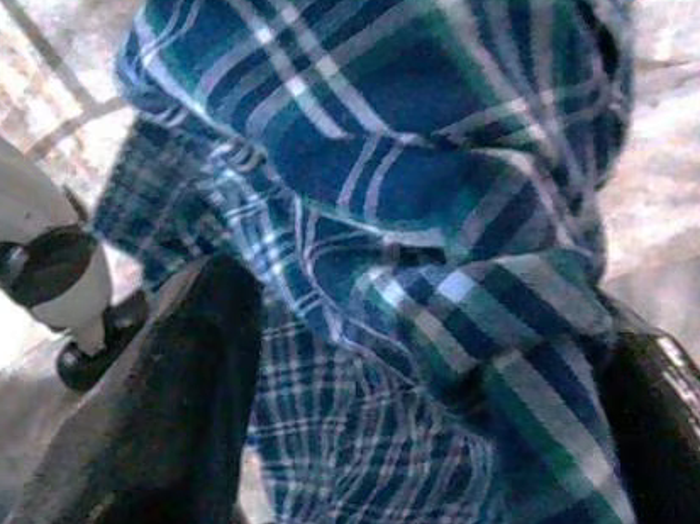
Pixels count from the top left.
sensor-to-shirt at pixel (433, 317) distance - 68 mm
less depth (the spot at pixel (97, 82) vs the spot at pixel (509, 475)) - the spot at pixel (509, 475)
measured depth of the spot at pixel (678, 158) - 939 mm
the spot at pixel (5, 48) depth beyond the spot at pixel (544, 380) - 937 mm
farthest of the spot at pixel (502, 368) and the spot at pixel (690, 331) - the spot at pixel (690, 331)
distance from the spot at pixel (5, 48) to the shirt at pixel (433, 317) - 1108 mm
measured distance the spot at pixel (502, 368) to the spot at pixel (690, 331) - 894 mm
